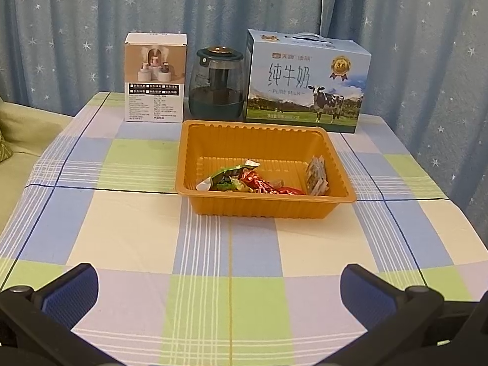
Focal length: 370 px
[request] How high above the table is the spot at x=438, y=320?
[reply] Its height is 30.7 cm.
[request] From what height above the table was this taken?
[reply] It's 37.6 cm up.
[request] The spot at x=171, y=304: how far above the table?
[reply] Its height is 0.0 cm.
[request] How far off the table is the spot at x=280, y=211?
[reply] It's 1.8 cm up.
